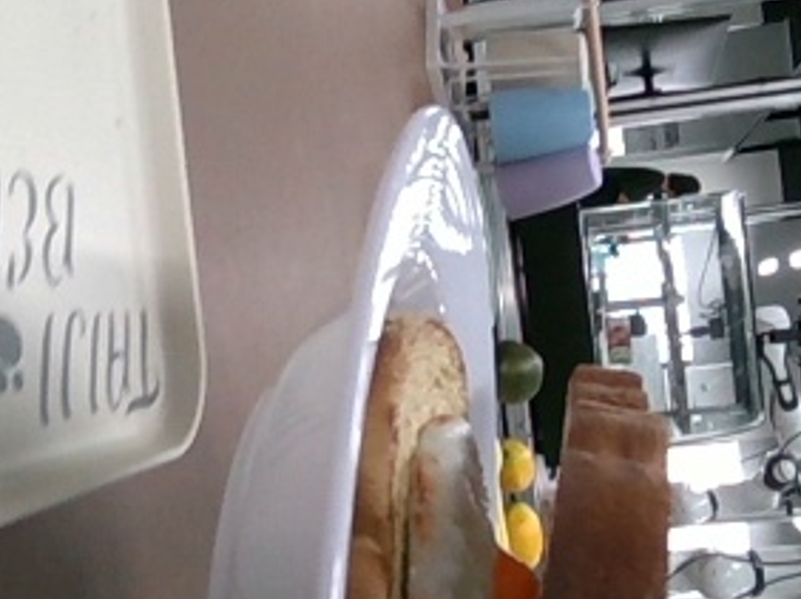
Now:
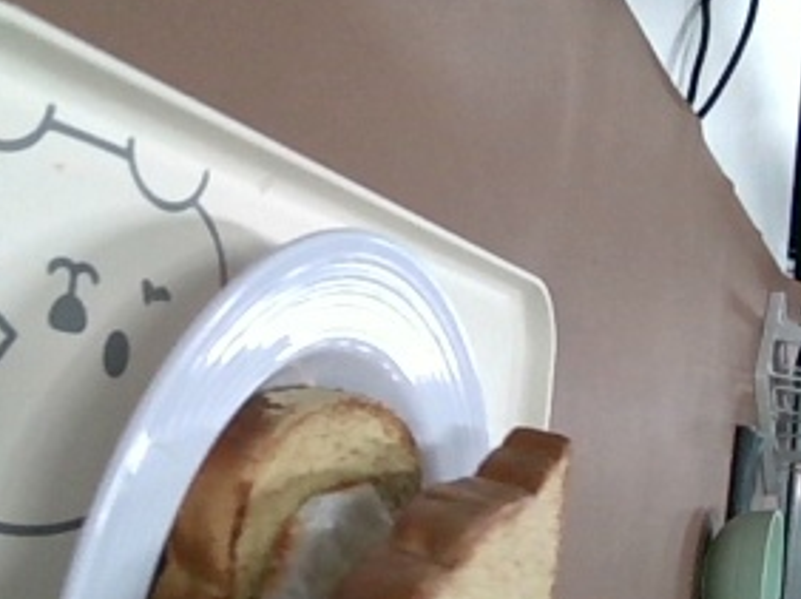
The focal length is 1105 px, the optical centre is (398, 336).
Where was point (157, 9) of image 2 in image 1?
out of view
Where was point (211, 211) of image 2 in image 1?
out of view
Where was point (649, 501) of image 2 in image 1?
[329, 107]
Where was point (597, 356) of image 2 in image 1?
out of view
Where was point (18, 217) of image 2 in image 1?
out of view
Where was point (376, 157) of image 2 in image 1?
out of view
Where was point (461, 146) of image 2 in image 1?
out of view
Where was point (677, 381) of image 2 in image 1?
out of view
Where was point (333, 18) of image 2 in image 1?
out of view
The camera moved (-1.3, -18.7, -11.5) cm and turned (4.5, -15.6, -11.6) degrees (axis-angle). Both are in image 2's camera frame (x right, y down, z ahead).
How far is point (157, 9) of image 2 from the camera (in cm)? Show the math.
Same point in image 1: out of view, so can't triangulate
Depth by eye: about 26.3 cm
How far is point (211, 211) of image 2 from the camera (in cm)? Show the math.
Same point in image 1: out of view, so can't triangulate
Depth by eye: about 28.6 cm
